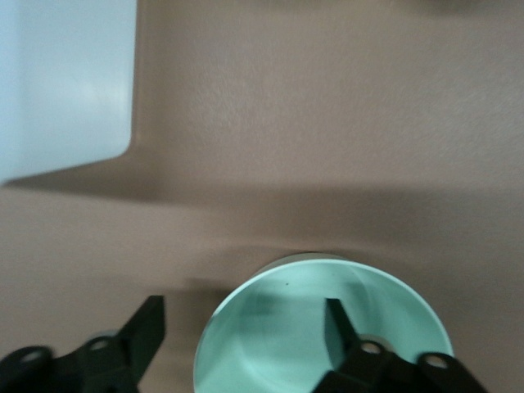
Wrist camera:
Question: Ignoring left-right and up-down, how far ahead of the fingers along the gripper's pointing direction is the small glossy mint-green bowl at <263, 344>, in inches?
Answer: About 0.9 inches.

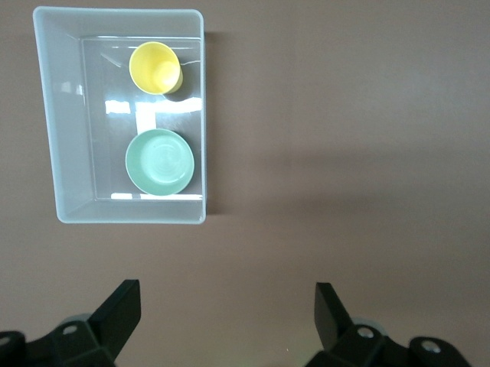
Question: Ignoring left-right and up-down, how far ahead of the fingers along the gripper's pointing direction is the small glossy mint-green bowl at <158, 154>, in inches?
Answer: About 16.0 inches.

